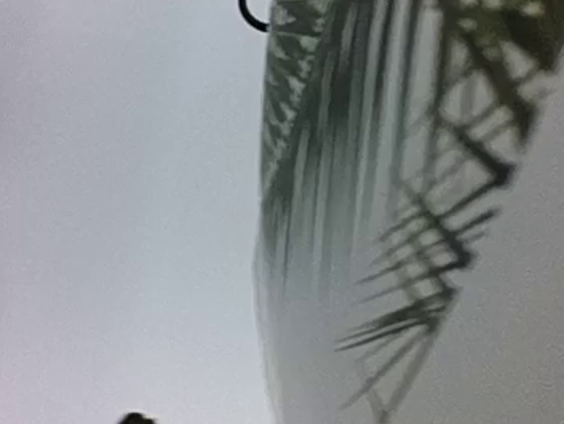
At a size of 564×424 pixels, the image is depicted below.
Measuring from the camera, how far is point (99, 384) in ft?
1.991

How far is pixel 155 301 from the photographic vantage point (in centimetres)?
66.7

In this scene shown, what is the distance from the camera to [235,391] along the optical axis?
0.680 m

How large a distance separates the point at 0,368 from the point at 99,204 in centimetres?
23.7

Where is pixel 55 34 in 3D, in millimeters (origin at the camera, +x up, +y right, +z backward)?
(239, -318, -693)

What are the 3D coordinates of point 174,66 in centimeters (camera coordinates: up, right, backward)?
(20.9, -15.7, -77.0)

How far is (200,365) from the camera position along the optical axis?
2.194ft

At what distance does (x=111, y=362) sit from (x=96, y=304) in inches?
2.78

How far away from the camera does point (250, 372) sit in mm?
696

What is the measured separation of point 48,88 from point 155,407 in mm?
426

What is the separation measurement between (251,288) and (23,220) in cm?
30.7

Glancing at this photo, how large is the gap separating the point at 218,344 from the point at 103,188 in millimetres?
245

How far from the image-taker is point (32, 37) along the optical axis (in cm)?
67.6

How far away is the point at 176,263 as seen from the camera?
2.274ft

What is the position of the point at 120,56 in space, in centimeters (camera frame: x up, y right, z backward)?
(21.5, -23.0, -73.4)

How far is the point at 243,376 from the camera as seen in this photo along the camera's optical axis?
2.266ft

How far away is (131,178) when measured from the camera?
2.282 feet

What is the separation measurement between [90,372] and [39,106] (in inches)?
13.32
